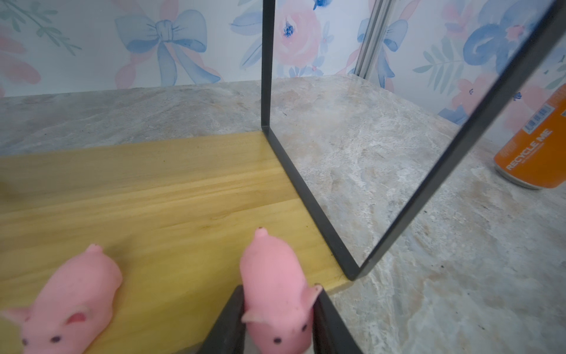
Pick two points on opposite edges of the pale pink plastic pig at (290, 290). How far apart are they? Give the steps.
True span: about 3.3 cm
Edge pixels: (243, 290), (321, 290)
Span in the image = 321 - 243 = 78 px
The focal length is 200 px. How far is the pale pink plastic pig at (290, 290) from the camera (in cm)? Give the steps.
Depth = focal length * true span / span in the image = 200 * 3.3 / 78 = 8.5 cm
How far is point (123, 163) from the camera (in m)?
0.20
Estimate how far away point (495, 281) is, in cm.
16.1
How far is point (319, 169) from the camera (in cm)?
24.1
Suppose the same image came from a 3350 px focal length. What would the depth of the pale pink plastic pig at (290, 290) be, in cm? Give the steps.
Depth = focal length * true span / span in the image = 3350 * 3.3 / 78 = 141.7 cm
